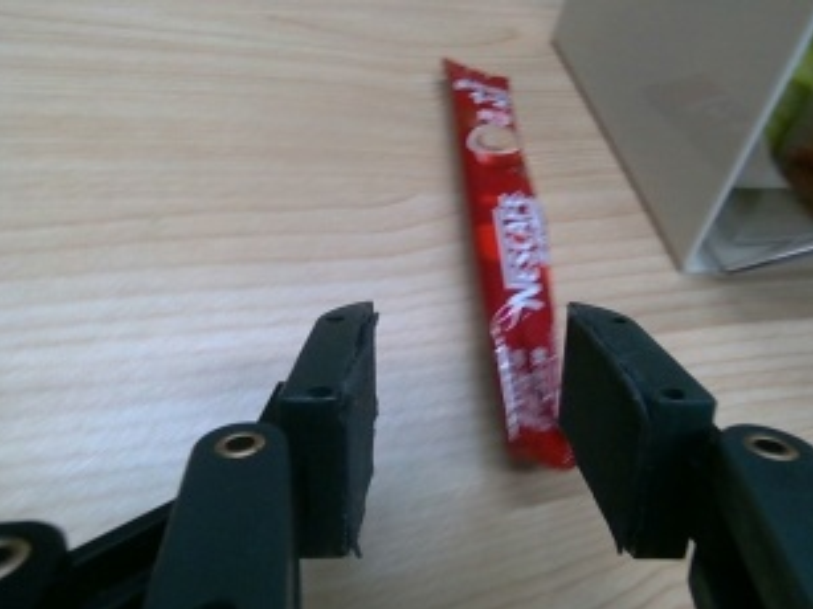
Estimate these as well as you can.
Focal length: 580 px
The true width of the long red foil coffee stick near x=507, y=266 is 0.7 inches.
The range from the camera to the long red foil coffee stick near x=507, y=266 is 5.7 inches.
